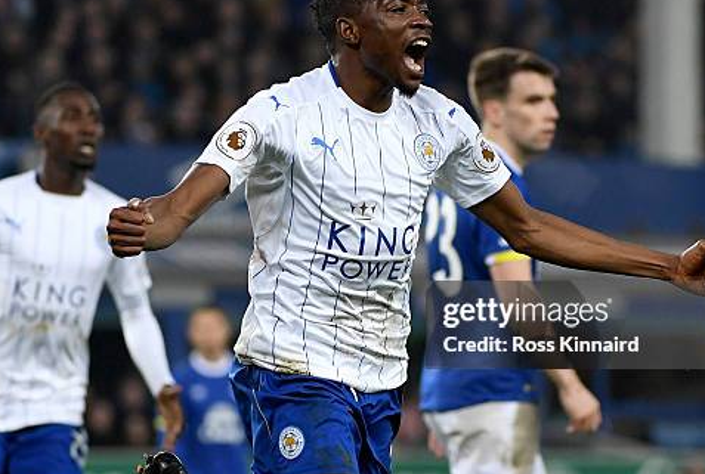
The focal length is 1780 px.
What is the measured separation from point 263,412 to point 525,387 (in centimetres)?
221

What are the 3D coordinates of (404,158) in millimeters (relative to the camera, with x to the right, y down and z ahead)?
(170, -257, 5835)

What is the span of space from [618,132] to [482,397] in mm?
14525

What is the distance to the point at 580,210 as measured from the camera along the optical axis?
1785 cm

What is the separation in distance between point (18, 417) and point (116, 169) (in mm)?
9252

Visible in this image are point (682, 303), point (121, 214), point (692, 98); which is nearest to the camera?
point (121, 214)

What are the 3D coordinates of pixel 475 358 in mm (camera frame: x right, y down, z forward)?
(500, 494, 7260)

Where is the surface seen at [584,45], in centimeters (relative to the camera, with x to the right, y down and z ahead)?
(303, -251, 2321)

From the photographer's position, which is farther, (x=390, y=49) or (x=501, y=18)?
(x=501, y=18)

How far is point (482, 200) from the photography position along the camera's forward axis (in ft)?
20.4

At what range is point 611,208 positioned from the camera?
18182 mm

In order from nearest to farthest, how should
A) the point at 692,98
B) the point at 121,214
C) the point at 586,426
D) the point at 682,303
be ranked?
the point at 121,214, the point at 586,426, the point at 682,303, the point at 692,98

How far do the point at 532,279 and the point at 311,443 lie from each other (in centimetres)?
218

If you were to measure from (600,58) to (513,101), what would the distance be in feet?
49.4

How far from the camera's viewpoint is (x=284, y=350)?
5740 millimetres

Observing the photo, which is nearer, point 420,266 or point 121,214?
point 121,214

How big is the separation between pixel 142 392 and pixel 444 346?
1003 cm

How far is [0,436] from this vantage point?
7.53 m

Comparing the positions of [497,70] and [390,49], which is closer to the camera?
[390,49]

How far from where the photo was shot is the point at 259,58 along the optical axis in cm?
2035

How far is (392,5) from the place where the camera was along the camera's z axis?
5.71 m

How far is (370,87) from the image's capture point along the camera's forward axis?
5.83 m

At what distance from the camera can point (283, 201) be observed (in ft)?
18.9
